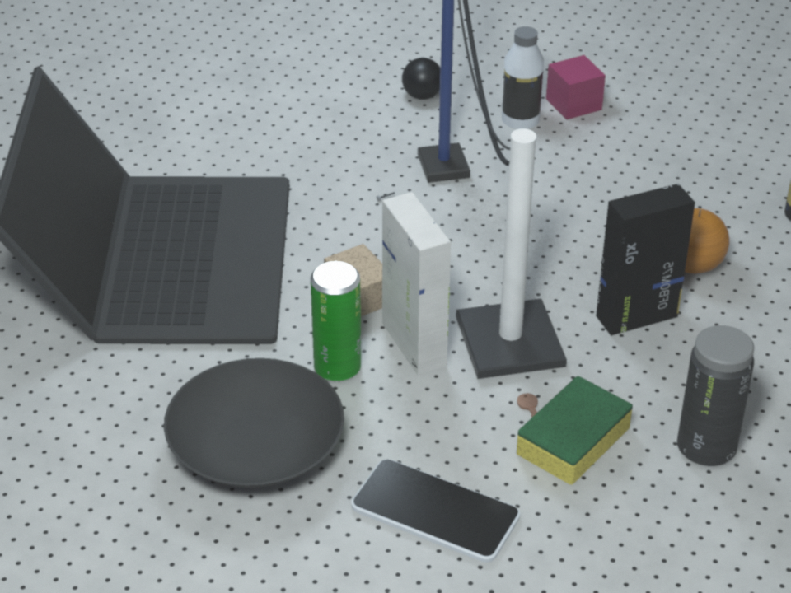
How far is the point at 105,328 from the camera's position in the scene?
1864 mm

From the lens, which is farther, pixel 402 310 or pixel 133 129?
pixel 133 129

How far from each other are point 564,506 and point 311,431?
0.280 m

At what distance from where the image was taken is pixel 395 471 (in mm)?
1702

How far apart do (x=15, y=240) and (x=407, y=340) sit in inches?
17.26

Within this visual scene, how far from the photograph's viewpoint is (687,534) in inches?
64.93

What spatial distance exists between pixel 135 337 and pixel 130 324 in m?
0.022

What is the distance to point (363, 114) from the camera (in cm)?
221.0

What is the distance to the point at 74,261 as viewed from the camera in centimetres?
187.3

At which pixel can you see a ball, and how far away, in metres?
[421,78], 2.198 metres

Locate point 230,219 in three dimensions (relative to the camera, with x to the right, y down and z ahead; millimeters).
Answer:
(-202, -94, 2017)

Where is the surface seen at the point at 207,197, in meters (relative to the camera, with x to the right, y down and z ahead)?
(-0.234, -0.123, 2.051)

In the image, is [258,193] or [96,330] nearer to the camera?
[96,330]

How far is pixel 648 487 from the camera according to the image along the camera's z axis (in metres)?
1.697

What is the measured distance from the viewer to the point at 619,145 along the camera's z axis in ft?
7.083

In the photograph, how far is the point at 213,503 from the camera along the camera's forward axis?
1.679m

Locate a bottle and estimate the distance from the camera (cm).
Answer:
(522,81), 213.7 cm

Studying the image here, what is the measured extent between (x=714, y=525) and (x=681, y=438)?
0.103 metres
